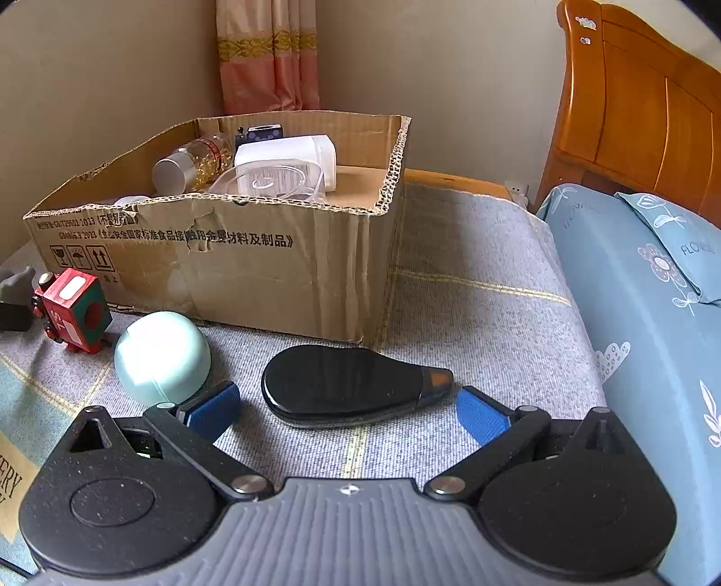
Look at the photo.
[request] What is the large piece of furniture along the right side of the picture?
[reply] It is a bed with blue bedding.
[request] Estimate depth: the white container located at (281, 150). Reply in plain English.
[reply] The white container located at (281, 150) sits 25.1cm from the camera.
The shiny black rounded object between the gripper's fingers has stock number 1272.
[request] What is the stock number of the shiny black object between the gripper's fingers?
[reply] 1272
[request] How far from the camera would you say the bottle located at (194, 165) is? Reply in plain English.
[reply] Seen from the camera, the bottle located at (194, 165) lies at a depth of 25.7cm.
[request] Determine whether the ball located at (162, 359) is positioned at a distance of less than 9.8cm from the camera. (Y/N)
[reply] N
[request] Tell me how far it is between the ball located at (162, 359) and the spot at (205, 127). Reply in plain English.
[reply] Measured point to point, the ball located at (162, 359) and the spot at (205, 127) are 31.2cm apart.
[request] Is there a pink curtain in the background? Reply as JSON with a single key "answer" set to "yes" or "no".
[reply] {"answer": "yes"}
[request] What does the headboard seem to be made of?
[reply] Orange-brown wood
